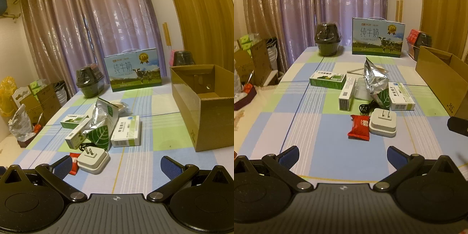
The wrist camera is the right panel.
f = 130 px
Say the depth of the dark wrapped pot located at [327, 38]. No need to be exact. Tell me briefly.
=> 55 centimeters, roughly.
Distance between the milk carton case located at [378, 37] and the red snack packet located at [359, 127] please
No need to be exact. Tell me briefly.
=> 54 centimeters
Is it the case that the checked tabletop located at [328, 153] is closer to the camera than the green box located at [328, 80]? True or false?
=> true
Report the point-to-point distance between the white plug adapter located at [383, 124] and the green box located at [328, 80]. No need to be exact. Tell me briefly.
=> Estimated: 23 centimeters.
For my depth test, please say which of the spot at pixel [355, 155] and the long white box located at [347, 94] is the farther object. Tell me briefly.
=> The long white box located at [347, 94] is more distant.
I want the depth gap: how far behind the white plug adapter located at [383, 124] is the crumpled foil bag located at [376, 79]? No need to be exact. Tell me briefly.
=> About 7 centimeters further away.
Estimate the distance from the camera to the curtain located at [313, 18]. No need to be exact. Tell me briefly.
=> It's roughly 117 centimeters from the lens.
